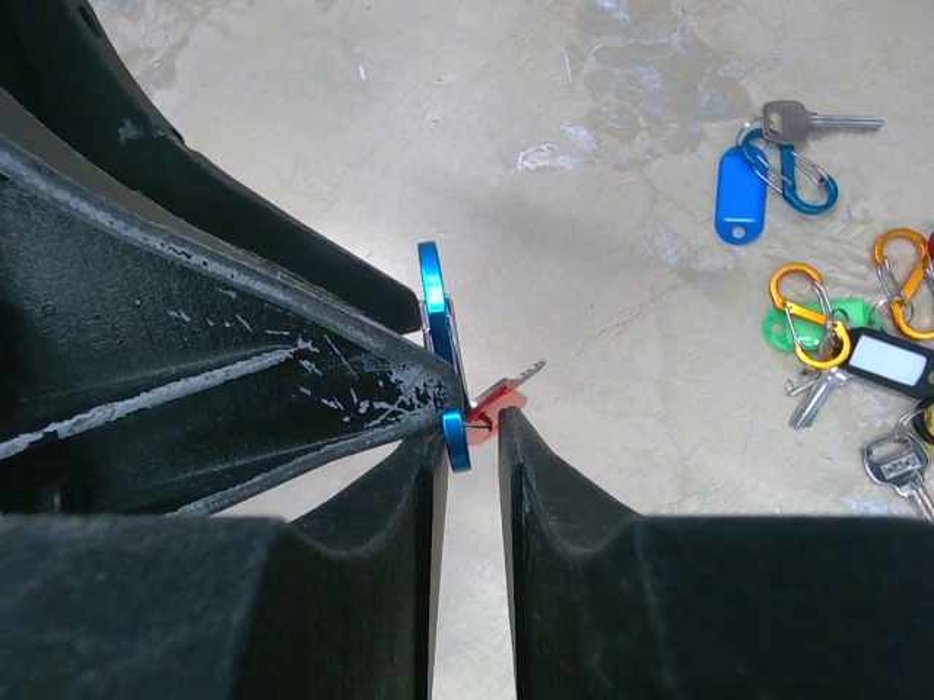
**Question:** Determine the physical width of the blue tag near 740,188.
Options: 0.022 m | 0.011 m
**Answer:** 0.022 m

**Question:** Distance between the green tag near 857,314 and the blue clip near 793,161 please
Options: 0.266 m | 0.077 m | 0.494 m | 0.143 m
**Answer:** 0.077 m

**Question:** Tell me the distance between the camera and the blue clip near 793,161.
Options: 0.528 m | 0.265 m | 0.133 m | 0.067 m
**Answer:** 0.265 m

